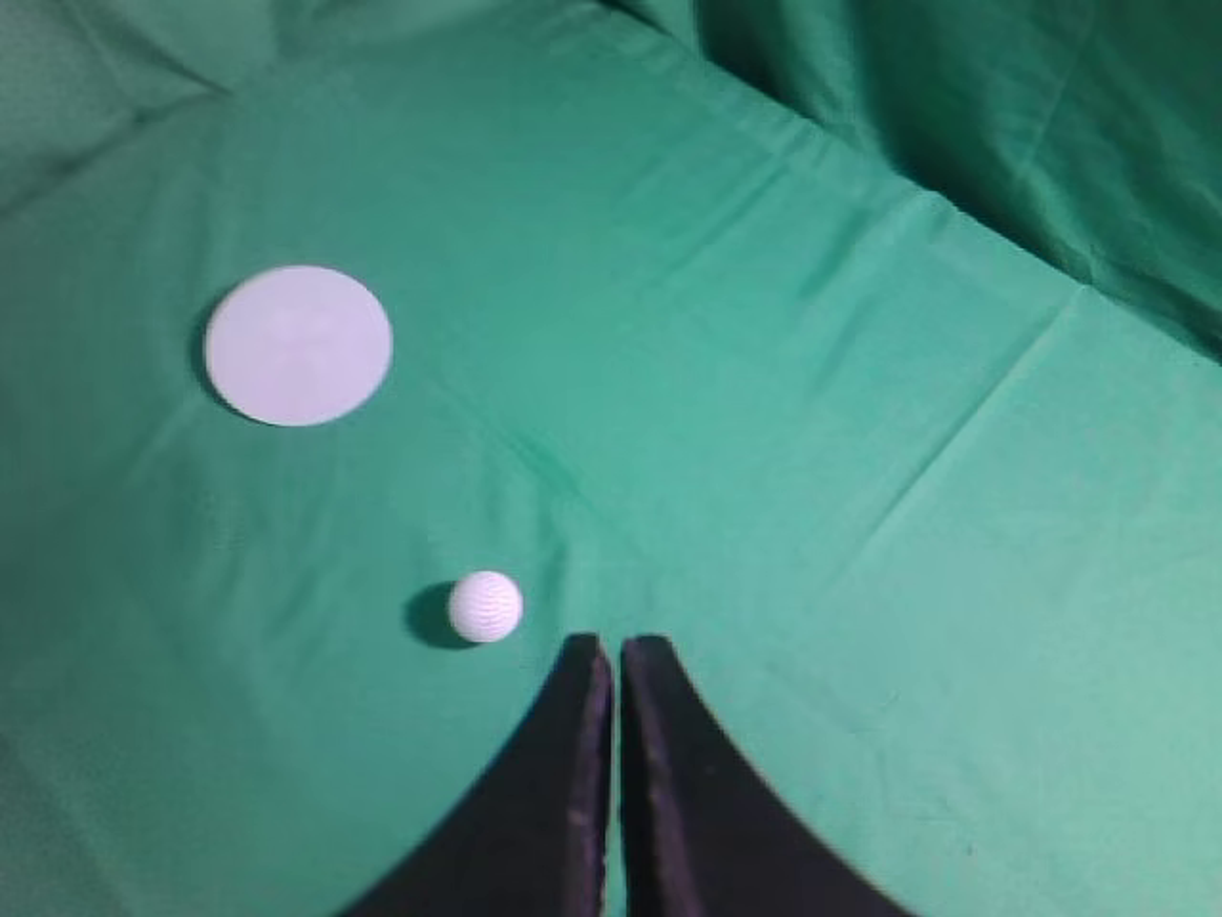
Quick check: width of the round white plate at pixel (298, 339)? ~0.129 m
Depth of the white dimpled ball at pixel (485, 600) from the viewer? ~0.522 m
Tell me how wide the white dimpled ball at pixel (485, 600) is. ~0.040 m
